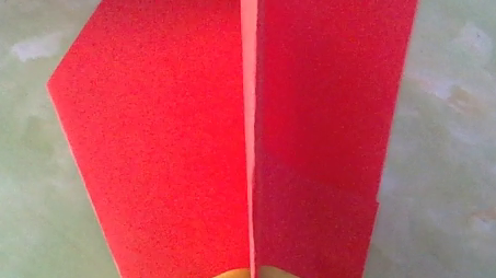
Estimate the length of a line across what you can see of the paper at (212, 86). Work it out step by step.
Physical size ≈ 10.0 cm
Endpoints: (65, 58), (390, 121)
Apparent size = √((390 - 65)² + (121 - 58)²) = 331 px
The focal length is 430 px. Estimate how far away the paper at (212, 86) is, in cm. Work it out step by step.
Distance from the camera = focal length × physical size / apparent size = 430 × 10.0 / 331 = 13.0 cm
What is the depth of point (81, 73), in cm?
12.4
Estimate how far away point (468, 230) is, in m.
0.12
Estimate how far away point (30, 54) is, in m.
0.12
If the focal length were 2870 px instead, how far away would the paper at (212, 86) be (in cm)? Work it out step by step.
Distance from the camera = focal length × physical size / apparent size = 2870 × 10.0 / 331 = 86.7 cm
